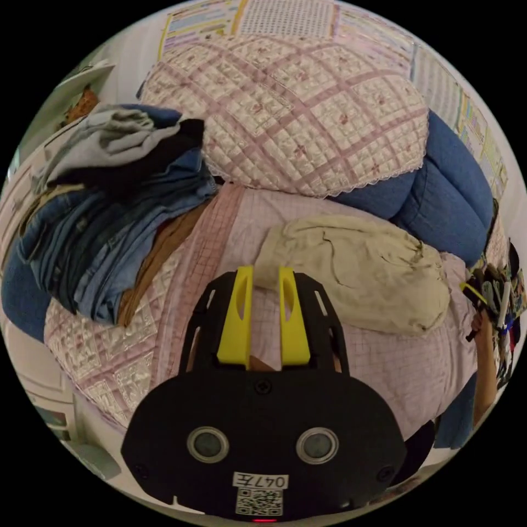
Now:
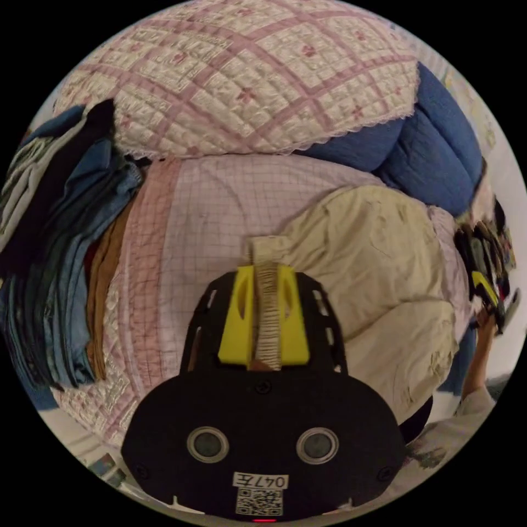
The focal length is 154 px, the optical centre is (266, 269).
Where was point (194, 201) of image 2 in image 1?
[253, 216]
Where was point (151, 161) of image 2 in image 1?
[224, 181]
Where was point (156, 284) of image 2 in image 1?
[217, 261]
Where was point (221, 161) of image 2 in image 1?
[274, 194]
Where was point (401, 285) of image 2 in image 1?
[401, 305]
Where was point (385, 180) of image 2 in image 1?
[399, 226]
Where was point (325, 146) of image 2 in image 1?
[350, 194]
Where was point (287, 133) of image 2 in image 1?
[324, 182]
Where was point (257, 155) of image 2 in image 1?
[300, 196]
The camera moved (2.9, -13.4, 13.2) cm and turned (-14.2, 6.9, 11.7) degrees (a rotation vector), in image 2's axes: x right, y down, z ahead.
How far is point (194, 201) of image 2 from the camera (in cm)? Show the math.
Same point in image 1: (253, 216)
Lens distortion: too large to triangulate
Depth: about 37.6 cm
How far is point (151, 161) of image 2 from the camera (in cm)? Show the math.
Same point in image 1: (224, 181)
Lens distortion: too large to triangulate
Depth: about 36.1 cm
